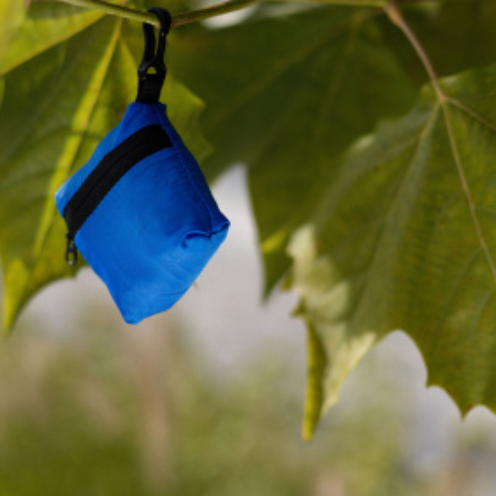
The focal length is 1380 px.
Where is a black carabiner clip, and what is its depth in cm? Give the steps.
Position in the image: (153, 58)
Edges: (146, 101), (160, 9)
Apparent span = √((160 − 146)² + (101 − 9)²) = 93 px
True span ≈ 4.1 cm
Distance = focal length × true span ÷ apparent span = 1380 × 4.1 ÷ 93 = 60.8 cm
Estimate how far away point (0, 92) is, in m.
0.707
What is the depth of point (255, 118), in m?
0.905
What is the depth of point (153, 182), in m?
0.576
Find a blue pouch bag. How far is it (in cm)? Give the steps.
Position in the image: (141, 203)
Edges: (138, 322), (152, 9)
Apparent span = √((152 − 138)² + (322 − 9)²) = 313 px
True span ≈ 13.2 cm
Distance = focal length × true span ÷ apparent span = 1380 × 13.2 ÷ 313 = 58.2 cm
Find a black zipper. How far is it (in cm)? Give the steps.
Position in the image: (109, 178)
Edges: (65, 261), (157, 124)
Apparent span = √((157 − 65)² + (261 − 124)²) = 165 px
True span ≈ 7.0 cm
Distance = focal length × true span ÷ apparent span = 1380 × 7.0 ÷ 165 = 58.5 cm
